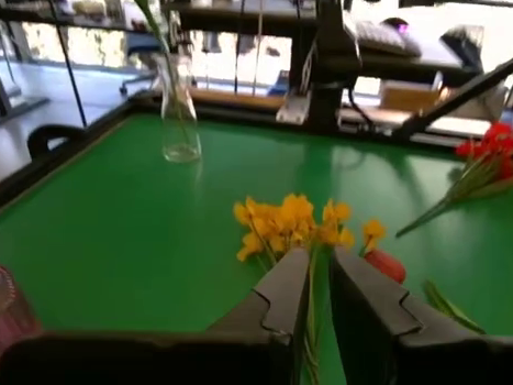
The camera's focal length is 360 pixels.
Operator: What's the grasp width for the vase located at (179, 124)? Give it in cm.
Robot: 4.4 cm.
Operator: I need the length of the vase located at (179, 124). Give it in cm.
Robot: 15.0 cm.
Operator: What's the depth of the vase located at (179, 124) in this frame? Give it in cm.
Robot: 50.5 cm.
